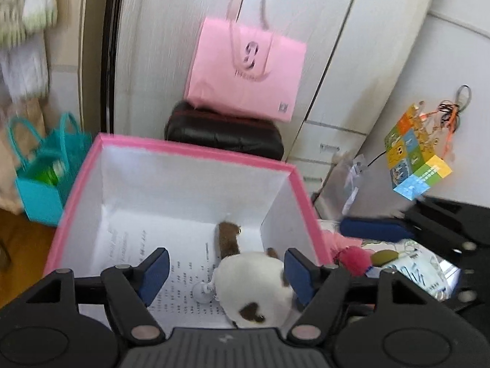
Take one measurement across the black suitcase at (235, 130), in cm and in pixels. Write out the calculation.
True span: about 34.7 cm
Opposite edges: (168, 119), (281, 139)
Apparent span = sqrt((281 - 168)^2 + (139 - 119)^2) = 115 px
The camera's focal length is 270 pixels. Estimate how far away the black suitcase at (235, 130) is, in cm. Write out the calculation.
Depth = focal length * true span / apparent span = 270 * 34.7 / 115 = 81.5 cm
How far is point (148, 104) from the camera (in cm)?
88.0
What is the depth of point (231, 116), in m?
0.81
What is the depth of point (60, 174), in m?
0.75
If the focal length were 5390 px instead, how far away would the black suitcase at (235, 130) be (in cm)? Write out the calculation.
Depth = focal length * true span / apparent span = 5390 * 34.7 / 115 = 1626.4 cm
